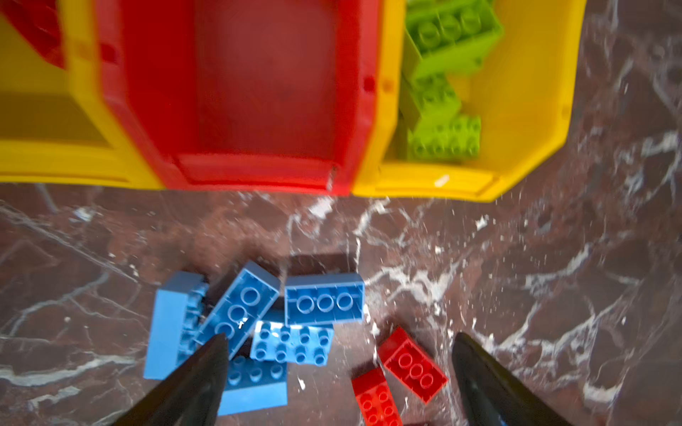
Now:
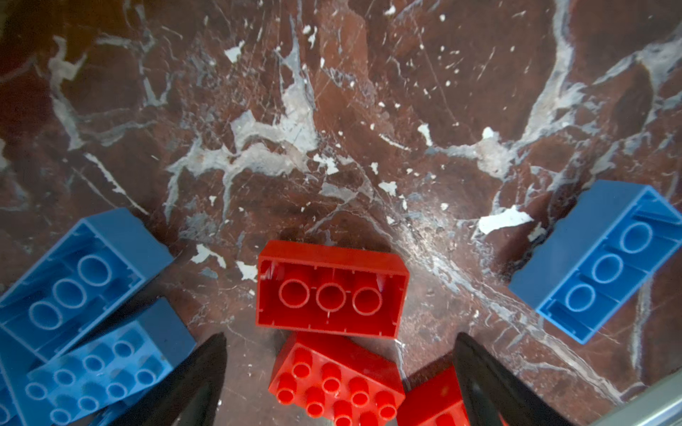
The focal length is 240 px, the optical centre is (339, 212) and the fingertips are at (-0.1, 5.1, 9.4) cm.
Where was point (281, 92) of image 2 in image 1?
[441, 273]
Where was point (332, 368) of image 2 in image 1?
[389, 402]
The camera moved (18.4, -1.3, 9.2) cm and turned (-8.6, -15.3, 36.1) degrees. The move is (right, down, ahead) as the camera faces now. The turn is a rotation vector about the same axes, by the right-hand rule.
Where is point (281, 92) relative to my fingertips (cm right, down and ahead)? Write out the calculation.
Match in image 1: (441, 273)
Lens distortion: small
Without the rotation = (441, 273) rotated by (8.6, 15.3, -36.1) degrees = (533, 140)
Shift in x = 533 − 281 = 252 px
Pixels from centre = 533 − 339 = 194 px
Depth = (focal length × move right − pixels from centre × move ahead) ÷ shift = (240 × 18.4 − 194 × 9.2) ÷ 252 = (4416 − 1784.8) ÷ 252 = 2631.2 ÷ 252 = 10.4 cm
Right of the camera ≈ -2.5 cm
Down from the camera ≈ -4.9 cm
Offset = (right, down, depth) − fingertips = (-2.5, -4.9, 10.4) − (-0.1, 5.1, 9.4) = (-2.4, -10.0, 1.0) cm
Between the fingers? no
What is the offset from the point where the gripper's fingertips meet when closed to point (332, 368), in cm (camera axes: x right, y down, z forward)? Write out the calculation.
Match in image 1: (389, 402)
Lens distortion: small
Without the rotation = (389, 402) rotated by (8.6, 15.3, -36.1) degrees = (553, 288)
Shift in x = 553 − 332 = 221 px
Pixels from centre = 553 − 339 = 214 px
Depth = (focal length × move right − pixels from centre × move ahead) ÷ shift = (240 × 18.4 − 214 × 9.2) ÷ 221 = (4416 − 1968.8) ÷ 221 = 2447.2 ÷ 221 = 11.1 cm
Right of the camera ≈ -0.3 cm
Down from the camera ≈ 6.8 cm
Offset = (right, down, depth) − fingertips = (-0.3, 6.8, 11.1) − (-0.1, 5.1, 9.4) = (-0.2, 1.7, 1.7) cm
Between the fingers? no
